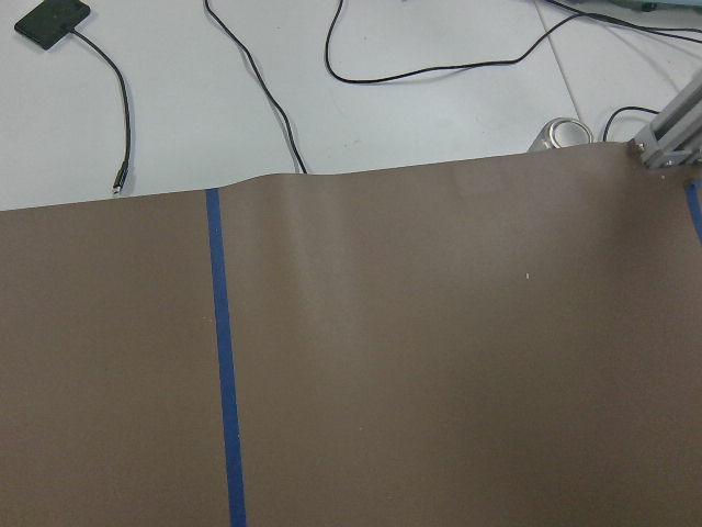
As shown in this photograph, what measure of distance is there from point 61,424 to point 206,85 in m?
0.394

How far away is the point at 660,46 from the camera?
0.641 metres

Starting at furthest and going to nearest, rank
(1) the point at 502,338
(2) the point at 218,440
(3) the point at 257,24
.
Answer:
(3) the point at 257,24 → (1) the point at 502,338 → (2) the point at 218,440

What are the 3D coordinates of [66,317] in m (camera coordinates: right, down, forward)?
(-0.207, 0.038, 0.369)

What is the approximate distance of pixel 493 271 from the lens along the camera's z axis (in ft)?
1.325

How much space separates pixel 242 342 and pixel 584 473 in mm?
258

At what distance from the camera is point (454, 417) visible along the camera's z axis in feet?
1.189

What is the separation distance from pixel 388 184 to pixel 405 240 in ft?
0.170

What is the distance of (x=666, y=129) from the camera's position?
41.3 centimetres

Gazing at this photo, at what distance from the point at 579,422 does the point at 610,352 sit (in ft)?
0.196

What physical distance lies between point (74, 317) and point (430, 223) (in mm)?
279

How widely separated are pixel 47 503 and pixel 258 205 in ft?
0.816

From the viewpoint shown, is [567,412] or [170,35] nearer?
[567,412]

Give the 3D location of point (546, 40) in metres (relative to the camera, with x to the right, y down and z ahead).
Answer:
(0.244, -0.281, 0.634)

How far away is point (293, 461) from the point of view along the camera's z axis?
0.345m

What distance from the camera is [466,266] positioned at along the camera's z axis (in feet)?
1.325

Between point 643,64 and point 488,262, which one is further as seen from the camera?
point 643,64

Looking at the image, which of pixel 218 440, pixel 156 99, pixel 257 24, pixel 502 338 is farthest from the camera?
pixel 257 24

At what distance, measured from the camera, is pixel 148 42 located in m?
0.597

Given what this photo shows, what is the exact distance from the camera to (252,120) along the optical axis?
0.567 m

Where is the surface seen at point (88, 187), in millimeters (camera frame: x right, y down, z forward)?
(-270, -81, 524)

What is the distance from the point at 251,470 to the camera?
342 mm
